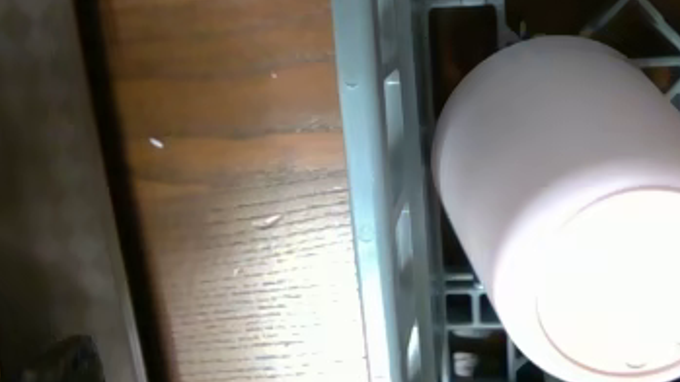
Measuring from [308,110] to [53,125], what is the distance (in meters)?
0.110

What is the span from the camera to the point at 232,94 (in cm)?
26.3

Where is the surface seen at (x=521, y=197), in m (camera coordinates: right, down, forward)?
(0.038, 0.001, 0.128)

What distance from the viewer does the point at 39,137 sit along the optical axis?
28.3cm

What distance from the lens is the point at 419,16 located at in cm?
21.3

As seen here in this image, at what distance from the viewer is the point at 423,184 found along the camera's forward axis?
200 mm

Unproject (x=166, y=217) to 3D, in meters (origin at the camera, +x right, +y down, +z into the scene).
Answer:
(-0.074, 0.011, 0.287)

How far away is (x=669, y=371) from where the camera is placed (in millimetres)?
129

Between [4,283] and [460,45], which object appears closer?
[460,45]

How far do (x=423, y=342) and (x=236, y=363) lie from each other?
0.132 meters

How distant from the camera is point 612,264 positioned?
0.396 ft

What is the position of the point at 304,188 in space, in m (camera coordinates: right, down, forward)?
(-0.014, -0.002, 0.270)

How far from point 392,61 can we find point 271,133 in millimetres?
112

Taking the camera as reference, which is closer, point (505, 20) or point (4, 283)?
point (505, 20)

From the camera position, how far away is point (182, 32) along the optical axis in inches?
10.19

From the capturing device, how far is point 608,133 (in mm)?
126

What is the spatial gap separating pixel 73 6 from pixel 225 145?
0.080 m

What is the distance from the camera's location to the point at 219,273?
29.1 centimetres

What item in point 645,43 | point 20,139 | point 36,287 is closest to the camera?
point 645,43

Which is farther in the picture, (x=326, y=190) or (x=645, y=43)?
(x=326, y=190)

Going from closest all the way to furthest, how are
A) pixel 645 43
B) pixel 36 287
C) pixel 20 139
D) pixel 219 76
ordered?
pixel 645 43 → pixel 219 76 → pixel 20 139 → pixel 36 287

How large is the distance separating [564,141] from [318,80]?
5.49 inches

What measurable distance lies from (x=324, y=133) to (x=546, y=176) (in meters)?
0.145
